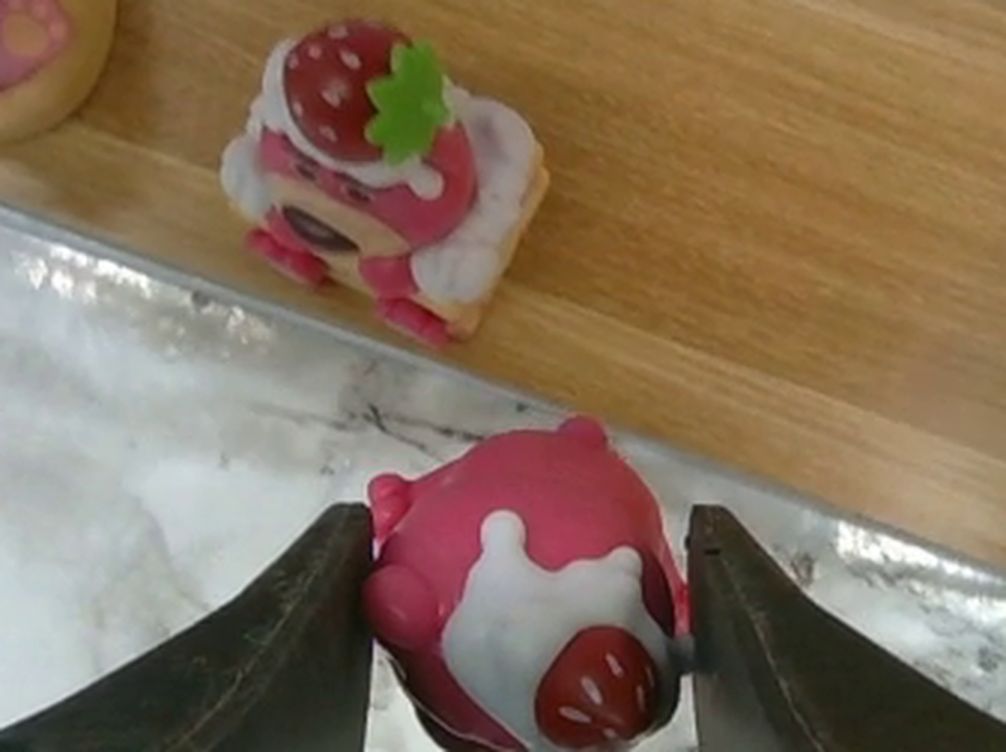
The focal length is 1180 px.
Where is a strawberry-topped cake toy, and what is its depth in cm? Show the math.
Pixel: (386, 183)
Endpoints: (251, 106), (518, 240)
Size in pixels = √((518 - 251)² + (240 - 106)²) = 299 px
Actual size ≈ 5.0 cm
Depth = focal length · actual size / size in pixels = 1180 · 5.0 / 299 = 19.7 cm
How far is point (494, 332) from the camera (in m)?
0.232
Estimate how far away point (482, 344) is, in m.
0.232
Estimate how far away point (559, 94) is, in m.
0.239
